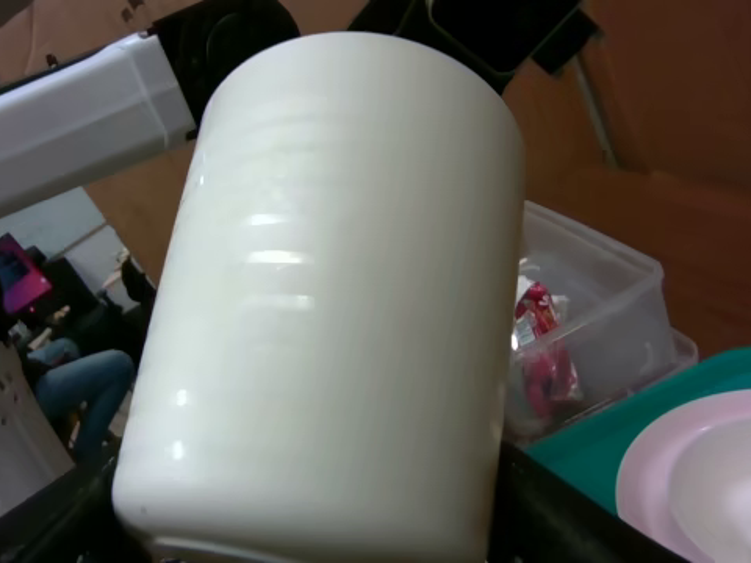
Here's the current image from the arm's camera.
> Because of the white bowl seen at (743, 469), which side of the frame is the risky lane, left or right?
right
> Would the NumPy slice img[:, :img.shape[1] // 2] include the part of the pale pink plate seen at (712, 412)?
no
> Pushed sideways the long way to the frame's border, which border does the white bowl seen at (743, 469) hit, left or right?
left
